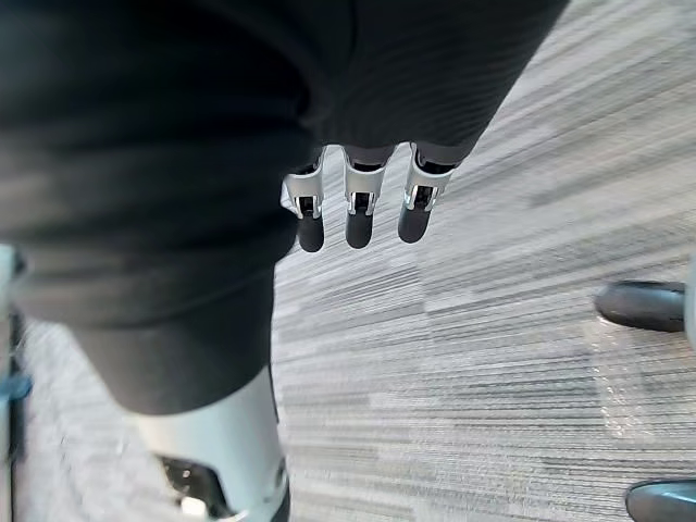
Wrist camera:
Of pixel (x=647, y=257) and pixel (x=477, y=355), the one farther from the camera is pixel (x=477, y=355).
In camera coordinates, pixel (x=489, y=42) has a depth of 6.0 cm.
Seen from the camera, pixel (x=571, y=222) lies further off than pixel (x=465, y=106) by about 44.4 cm.
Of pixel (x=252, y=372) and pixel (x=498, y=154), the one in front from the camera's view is pixel (x=252, y=372).
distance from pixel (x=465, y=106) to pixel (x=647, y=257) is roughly 56.1 cm
